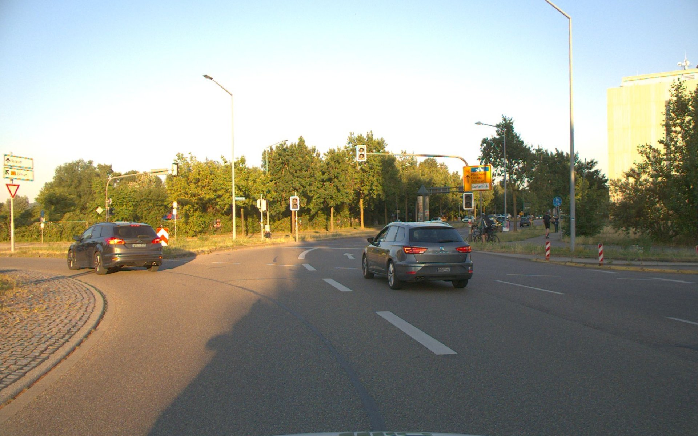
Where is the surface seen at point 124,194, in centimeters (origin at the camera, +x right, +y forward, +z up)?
(-2262, 5762, 189)

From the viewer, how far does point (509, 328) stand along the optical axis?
793 cm

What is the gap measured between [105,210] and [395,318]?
54178mm

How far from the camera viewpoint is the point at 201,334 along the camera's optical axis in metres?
7.84

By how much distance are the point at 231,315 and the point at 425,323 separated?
9.97ft

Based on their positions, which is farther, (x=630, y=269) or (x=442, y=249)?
(x=630, y=269)

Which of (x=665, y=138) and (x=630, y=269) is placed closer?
(x=630, y=269)

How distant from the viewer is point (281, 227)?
254 ft

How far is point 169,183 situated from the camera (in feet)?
194

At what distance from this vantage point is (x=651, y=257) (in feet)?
68.6

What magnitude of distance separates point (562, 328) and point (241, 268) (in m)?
12.6

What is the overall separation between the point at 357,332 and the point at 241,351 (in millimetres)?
1620

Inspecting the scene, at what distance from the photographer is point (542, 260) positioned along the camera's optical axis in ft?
70.2

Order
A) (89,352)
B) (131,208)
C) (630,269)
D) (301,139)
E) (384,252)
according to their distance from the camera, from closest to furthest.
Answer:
(89,352)
(384,252)
(630,269)
(131,208)
(301,139)

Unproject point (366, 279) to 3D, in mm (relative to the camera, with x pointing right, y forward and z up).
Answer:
(294, 14742, -1558)

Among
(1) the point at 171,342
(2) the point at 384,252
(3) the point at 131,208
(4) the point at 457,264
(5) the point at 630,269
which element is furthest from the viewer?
(3) the point at 131,208

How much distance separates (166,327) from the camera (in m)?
8.26

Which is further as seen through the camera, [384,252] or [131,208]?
[131,208]

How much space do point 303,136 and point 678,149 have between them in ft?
151

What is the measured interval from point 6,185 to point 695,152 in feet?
109

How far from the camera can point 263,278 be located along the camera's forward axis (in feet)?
50.5

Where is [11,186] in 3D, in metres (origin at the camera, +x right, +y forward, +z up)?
(-17.80, 30.48, 1.40)

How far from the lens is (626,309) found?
954 cm
